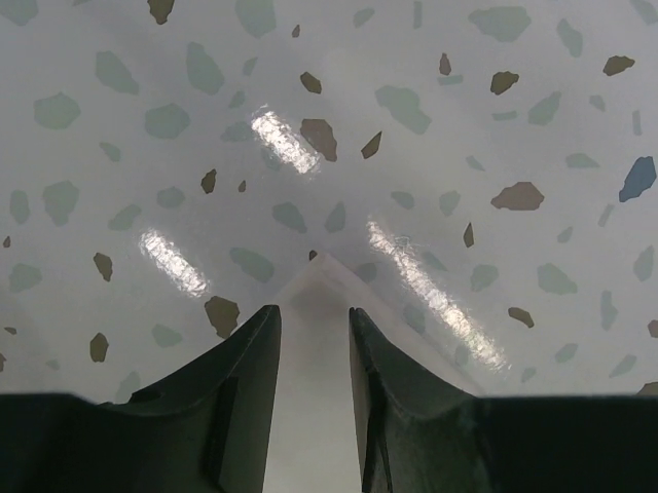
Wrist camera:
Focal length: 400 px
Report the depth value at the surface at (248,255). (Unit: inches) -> The depth is 6.9in.
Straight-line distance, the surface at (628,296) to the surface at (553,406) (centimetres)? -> ~18.7cm
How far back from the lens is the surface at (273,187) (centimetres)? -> 17.2cm or so.
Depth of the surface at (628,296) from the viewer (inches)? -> Around 7.1in.
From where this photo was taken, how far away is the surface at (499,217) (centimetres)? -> It's roughly 17.5cm from the lens.
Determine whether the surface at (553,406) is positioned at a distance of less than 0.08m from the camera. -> yes
